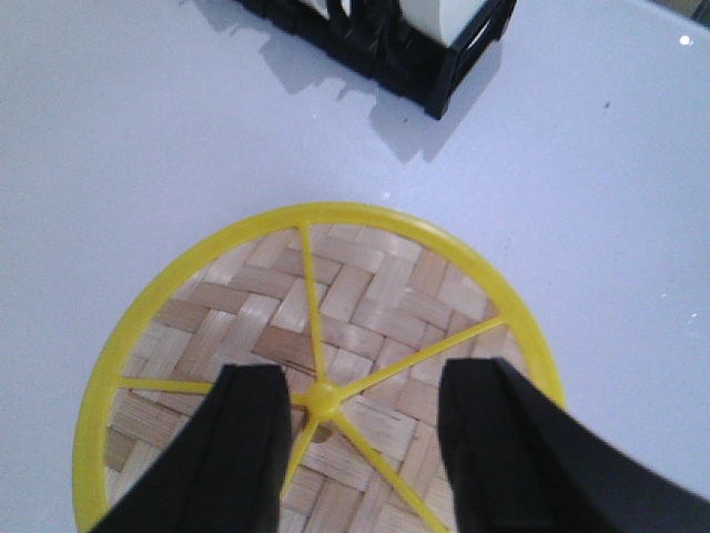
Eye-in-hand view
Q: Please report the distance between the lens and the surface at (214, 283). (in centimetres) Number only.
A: 26.2
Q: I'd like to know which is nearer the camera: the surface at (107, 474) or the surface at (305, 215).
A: surface at (107, 474)
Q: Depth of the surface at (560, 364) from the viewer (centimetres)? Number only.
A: 40.0
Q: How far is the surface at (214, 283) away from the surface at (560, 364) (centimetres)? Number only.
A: 26.7
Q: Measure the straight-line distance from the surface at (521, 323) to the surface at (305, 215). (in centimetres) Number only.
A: 11.9
